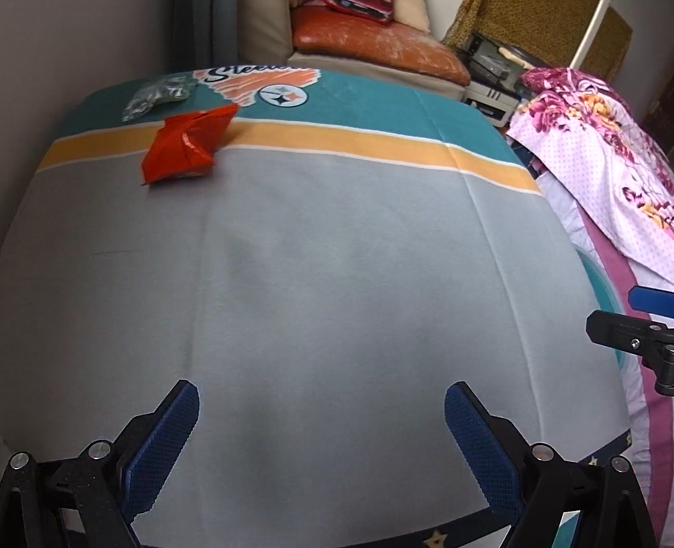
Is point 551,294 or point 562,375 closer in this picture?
point 562,375

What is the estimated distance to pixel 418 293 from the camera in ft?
0.74

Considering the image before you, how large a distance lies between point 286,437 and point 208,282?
0.11 m

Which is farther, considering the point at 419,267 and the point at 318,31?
the point at 318,31

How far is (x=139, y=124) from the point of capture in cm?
26.7

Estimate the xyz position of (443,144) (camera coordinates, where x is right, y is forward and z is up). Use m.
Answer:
(0.128, 0.347, 0.156)

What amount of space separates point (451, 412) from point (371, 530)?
10.0 cm

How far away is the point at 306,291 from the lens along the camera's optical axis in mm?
207

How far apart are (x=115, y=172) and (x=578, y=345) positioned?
1.520 feet

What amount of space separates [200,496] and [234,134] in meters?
0.29

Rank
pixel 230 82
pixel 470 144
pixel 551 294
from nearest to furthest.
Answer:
pixel 551 294
pixel 230 82
pixel 470 144

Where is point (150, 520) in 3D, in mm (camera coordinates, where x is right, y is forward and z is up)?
(-99, 111, -131)

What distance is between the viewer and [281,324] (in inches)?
7.53

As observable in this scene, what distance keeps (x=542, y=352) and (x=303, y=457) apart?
0.692ft

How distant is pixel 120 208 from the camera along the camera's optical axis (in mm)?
210

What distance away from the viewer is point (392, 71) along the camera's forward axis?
2.881ft

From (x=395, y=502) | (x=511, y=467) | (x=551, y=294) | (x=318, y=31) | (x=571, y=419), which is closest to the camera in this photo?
(x=511, y=467)

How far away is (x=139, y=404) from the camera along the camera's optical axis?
14.5 centimetres

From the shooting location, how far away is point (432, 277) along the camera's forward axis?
0.24 m

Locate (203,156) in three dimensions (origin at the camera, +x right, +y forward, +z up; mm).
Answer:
(-99, 215, 91)

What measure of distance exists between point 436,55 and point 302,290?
1097 millimetres

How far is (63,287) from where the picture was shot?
0.17 metres

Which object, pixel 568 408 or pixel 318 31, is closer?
pixel 568 408
